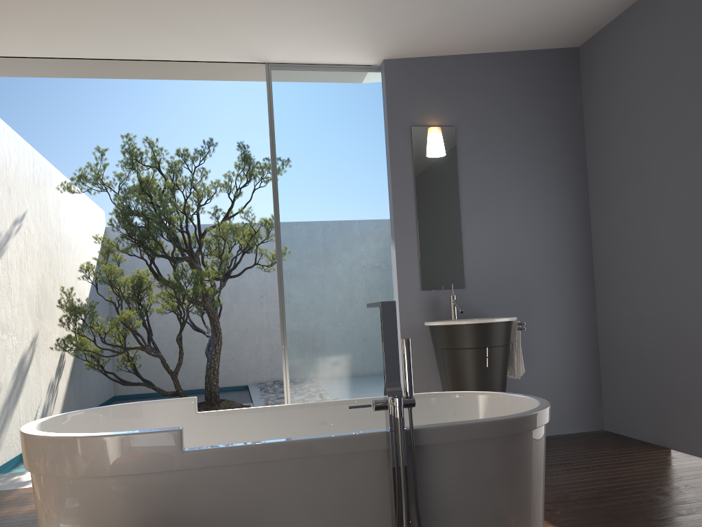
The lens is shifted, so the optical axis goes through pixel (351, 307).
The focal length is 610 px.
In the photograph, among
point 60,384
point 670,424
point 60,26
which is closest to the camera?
point 60,26

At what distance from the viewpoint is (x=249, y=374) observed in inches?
405

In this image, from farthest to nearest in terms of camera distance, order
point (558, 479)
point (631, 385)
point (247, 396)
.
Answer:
1. point (247, 396)
2. point (631, 385)
3. point (558, 479)

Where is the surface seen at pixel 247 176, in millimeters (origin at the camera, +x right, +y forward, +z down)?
(-1184, 6913, -1498)

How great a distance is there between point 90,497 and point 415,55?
397cm

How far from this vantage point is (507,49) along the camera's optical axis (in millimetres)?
4831

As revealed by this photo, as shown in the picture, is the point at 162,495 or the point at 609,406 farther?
the point at 609,406

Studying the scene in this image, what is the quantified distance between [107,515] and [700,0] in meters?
4.27

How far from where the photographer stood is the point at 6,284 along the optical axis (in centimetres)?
533

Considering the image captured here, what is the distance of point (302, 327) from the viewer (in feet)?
15.1

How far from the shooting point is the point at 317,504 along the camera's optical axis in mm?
2079

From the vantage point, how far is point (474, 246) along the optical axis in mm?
4765

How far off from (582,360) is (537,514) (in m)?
2.83

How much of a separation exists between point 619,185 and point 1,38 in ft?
14.6

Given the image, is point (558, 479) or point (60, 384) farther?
point (60, 384)

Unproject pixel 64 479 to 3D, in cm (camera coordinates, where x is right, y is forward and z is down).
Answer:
(-94, 199, 56)

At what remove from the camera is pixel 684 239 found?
13.0 ft

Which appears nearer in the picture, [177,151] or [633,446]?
[633,446]

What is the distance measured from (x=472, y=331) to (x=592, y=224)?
1702 millimetres

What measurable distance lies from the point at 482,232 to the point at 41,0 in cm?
333

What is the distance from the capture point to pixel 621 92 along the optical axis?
14.8ft

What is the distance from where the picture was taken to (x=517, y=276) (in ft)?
15.8

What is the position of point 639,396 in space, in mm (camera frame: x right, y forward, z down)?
(2139, 4489, 661)
